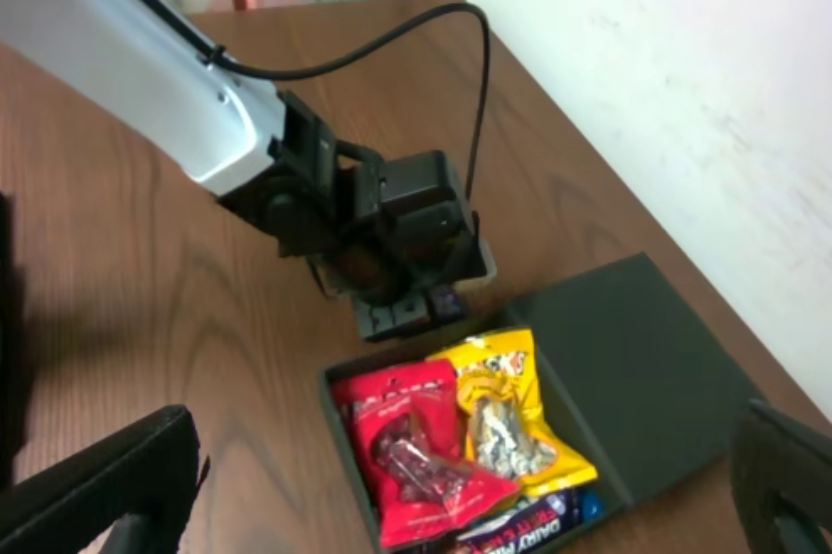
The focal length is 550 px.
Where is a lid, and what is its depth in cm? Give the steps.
Position in the image: (649, 376)
Endpoints: (581, 276), (701, 467)
Span in the image = sqrt((701 - 581)^2 + (467 - 276)^2) = 226 px
True span ≈ 19.9 cm
Depth = focal length * true span / span in the image = 550 * 19.9 / 226 = 48.4 cm
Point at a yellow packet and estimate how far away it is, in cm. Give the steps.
Position in the image: (514, 445)
Endpoints: (472, 338), (545, 494)
Span in the image = sqrt((545 - 472)^2 + (494 - 338)^2) = 172 px
True span ≈ 14.5 cm
Depth = focal length * true span / span in the image = 550 * 14.5 / 172 = 46.4 cm
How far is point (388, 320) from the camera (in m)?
0.47
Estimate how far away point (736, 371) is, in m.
0.51
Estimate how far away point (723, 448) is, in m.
0.46
